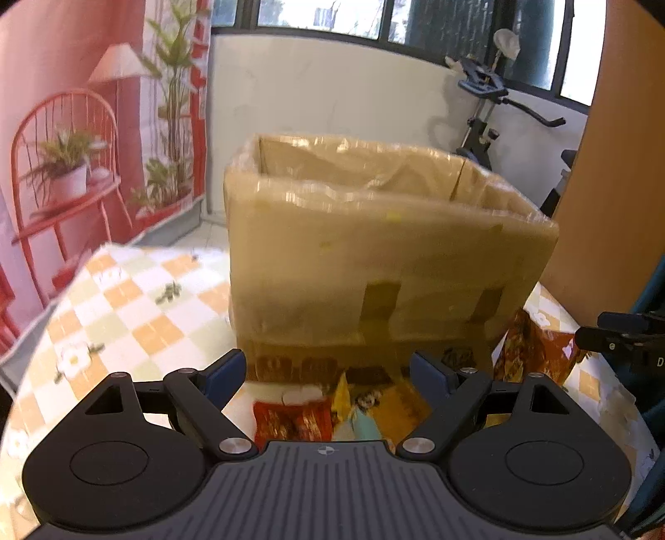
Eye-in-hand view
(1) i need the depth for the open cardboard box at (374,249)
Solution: 21.6 centimetres.
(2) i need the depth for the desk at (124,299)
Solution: 37.4 centimetres.
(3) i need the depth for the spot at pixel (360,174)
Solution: 37.3 centimetres.
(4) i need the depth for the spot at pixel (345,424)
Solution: 26.3 centimetres.
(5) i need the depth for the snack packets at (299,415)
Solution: 27.9 centimetres.
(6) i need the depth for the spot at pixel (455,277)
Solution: 24.1 centimetres.
